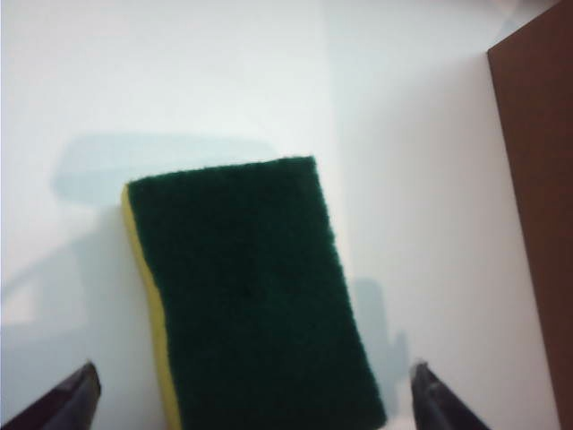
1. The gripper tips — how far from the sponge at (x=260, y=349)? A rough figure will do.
About 4 cm.
